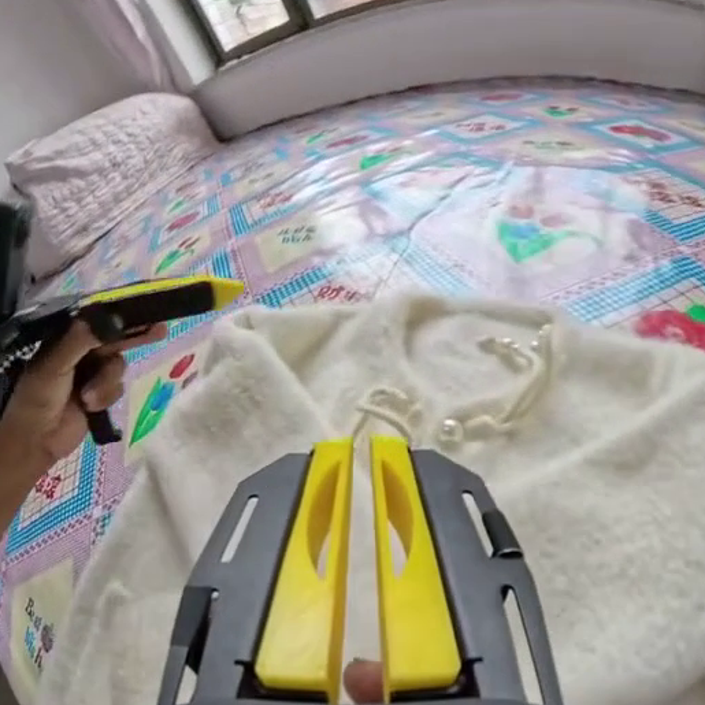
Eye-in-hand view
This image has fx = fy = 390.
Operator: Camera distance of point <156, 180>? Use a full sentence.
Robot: Measured from the camera, point <156, 180> is 1.599 m away.
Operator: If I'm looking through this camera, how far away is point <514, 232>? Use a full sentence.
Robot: The estimated depth of point <514, 232> from the camera is 0.470 m.
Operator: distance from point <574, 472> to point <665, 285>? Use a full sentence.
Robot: Point <574, 472> and point <665, 285> are 0.280 m apart.
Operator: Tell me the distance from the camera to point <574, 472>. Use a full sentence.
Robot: The z-distance from the camera to point <574, 472> is 0.201 m.
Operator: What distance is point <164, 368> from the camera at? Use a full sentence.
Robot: Point <164, 368> is at a depth of 0.494 m.
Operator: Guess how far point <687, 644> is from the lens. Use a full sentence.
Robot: The image puts point <687, 644> at a depth of 0.103 m.
